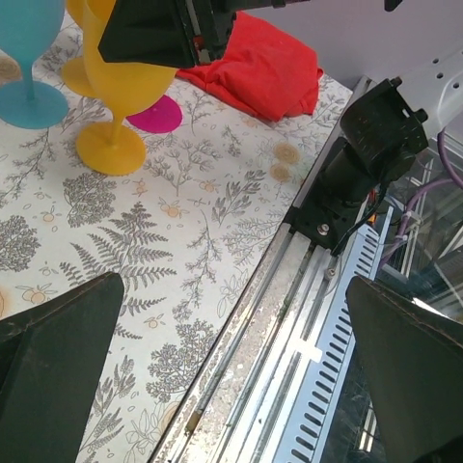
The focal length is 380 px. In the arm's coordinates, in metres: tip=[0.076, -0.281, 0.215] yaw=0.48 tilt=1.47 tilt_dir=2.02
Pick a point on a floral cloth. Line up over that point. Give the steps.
Floral cloth: at (28, 224)
Going straight down, the gripper lands at: (152, 388)
Error right in the picture ≈ -0.132 m
Error up in the picture ≈ 0.135 m
Picture right, in the arm's axes = (cos(yaw), sin(yaw)) = (cos(0.48), sin(0.48)) = (0.887, 0.462)
Picture up, in the arm's axes = (-sin(yaw), cos(yaw)) = (-0.462, 0.887)
Move = error right × picture right + error up × picture up = -0.132 × (0.887, 0.462) + 0.135 × (-0.462, 0.887) = (-0.179, 0.059) m
Target = tip + move = (0.076, -0.281) + (-0.179, 0.059) = (-0.103, -0.222) m
Length of the move = √((-0.179)² + 0.059²) = 0.188 m
Lined up before moving (within 0.02 m)? 0.188 ≥ 0.02, so no
